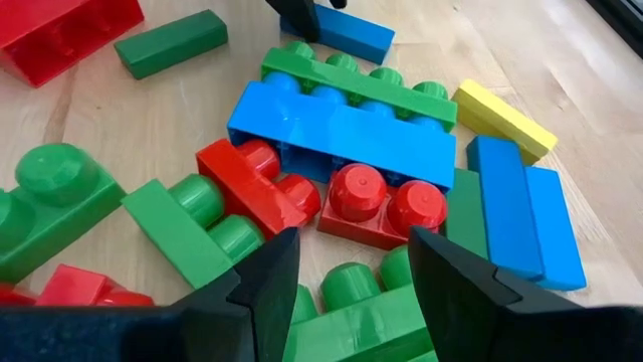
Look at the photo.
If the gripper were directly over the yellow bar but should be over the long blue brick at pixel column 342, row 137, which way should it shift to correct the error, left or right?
left
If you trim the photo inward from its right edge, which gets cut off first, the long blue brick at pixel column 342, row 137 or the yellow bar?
the yellow bar
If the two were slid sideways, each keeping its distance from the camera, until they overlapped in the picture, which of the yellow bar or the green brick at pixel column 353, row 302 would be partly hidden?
the yellow bar
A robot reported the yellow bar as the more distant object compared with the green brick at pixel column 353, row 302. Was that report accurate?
yes
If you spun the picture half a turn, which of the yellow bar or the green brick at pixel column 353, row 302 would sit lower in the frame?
the yellow bar
